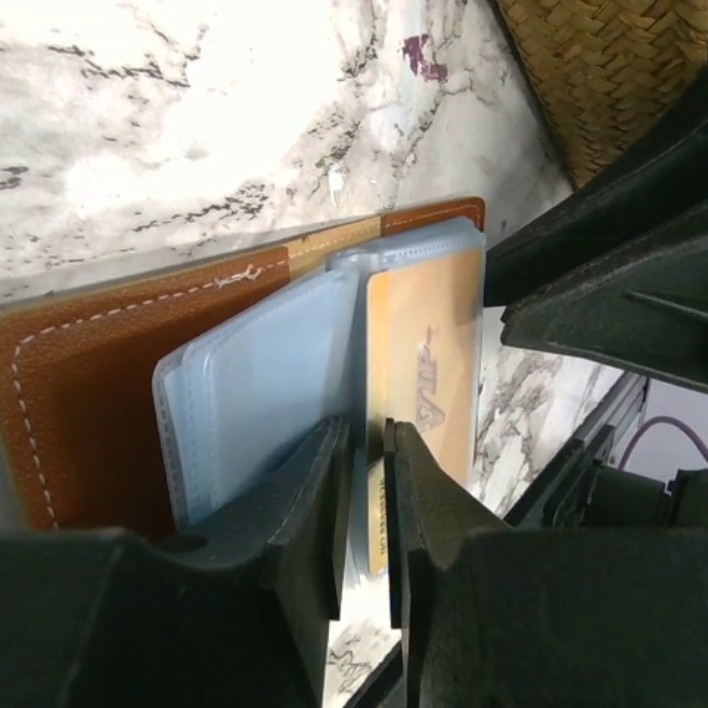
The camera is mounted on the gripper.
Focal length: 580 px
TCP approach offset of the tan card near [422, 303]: 31 millimetres
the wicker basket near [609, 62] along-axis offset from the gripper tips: 111 millimetres
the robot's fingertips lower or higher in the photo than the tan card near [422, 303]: lower
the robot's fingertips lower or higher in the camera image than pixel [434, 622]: higher
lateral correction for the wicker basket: 77 millimetres to the right
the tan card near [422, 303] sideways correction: 15 millimetres to the right
